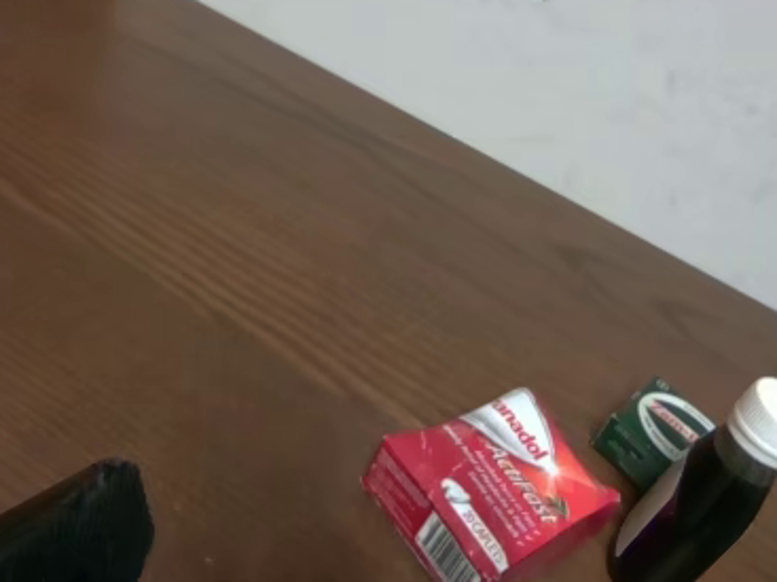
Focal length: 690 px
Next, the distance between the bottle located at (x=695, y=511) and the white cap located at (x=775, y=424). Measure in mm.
Approximately 49 millimetres.
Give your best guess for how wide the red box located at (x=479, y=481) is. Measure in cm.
About 8.2 centimetres, judging by the image.
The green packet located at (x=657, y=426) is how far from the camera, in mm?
Looks like 363 millimetres.
